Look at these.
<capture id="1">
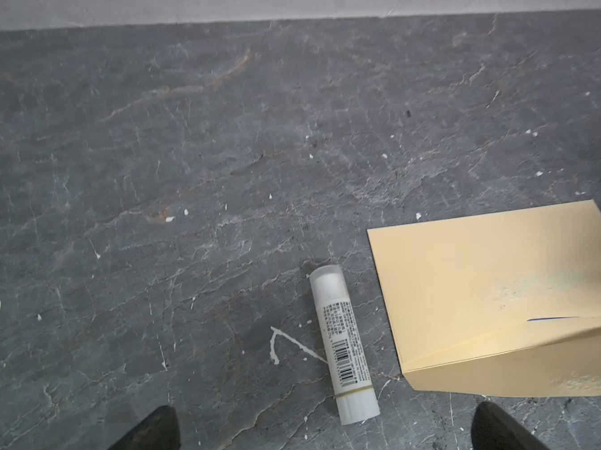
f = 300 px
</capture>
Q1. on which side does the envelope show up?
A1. Right

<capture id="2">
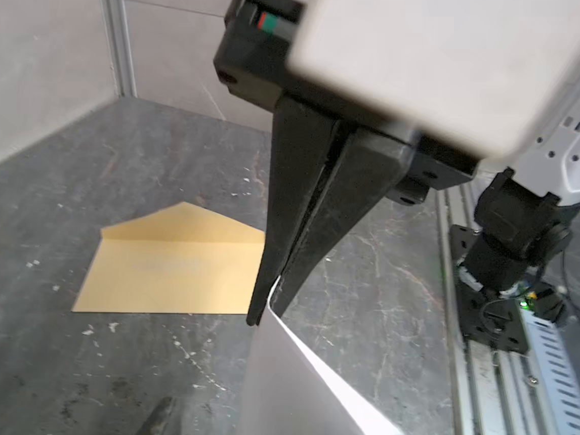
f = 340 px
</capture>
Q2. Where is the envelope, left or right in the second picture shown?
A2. Left

